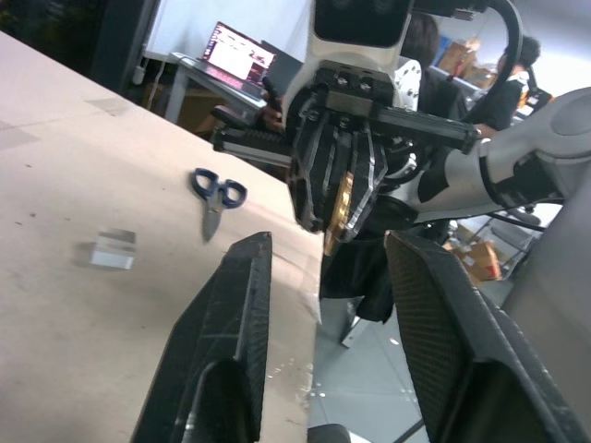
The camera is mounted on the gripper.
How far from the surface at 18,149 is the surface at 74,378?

25 cm

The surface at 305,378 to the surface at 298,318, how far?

7 cm

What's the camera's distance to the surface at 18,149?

33 cm

